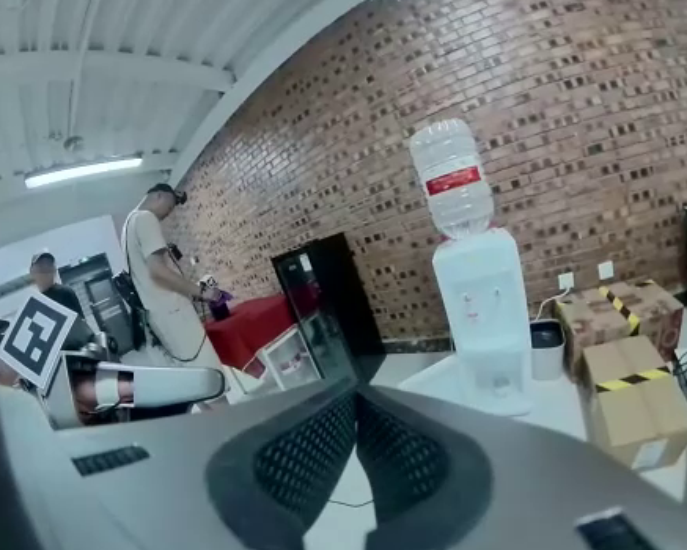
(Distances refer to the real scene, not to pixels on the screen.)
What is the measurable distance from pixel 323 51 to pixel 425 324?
2.020m

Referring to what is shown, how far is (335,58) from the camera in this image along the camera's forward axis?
121.1 centimetres

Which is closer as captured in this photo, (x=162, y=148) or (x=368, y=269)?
(x=368, y=269)

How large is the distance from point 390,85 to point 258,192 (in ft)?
4.509

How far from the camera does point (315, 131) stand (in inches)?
58.37

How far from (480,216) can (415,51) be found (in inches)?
42.13

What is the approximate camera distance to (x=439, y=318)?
59.35 inches

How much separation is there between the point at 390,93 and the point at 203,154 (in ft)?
7.057

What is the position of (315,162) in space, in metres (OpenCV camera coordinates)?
(-0.205, -0.797, 1.576)

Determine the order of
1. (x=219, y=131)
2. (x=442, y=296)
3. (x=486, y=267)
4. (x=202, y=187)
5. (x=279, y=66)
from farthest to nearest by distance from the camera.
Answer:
(x=202, y=187)
(x=219, y=131)
(x=279, y=66)
(x=442, y=296)
(x=486, y=267)

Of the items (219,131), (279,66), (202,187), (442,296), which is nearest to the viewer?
(442,296)

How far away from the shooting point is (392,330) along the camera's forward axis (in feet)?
5.720

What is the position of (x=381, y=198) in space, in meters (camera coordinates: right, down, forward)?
(0.236, -0.479, 1.431)

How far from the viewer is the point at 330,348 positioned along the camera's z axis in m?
1.536

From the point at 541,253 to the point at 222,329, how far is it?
6.192 feet

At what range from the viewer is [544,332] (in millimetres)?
1042

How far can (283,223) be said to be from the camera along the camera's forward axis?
193.9cm

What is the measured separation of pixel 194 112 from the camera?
211.3 cm

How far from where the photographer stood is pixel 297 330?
1686 millimetres

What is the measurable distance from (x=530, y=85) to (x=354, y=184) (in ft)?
3.814

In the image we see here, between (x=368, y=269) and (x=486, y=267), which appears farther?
(x=368, y=269)

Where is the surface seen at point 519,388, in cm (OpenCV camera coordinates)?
(78.0, 51.8, 85.3)

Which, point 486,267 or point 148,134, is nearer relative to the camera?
point 486,267
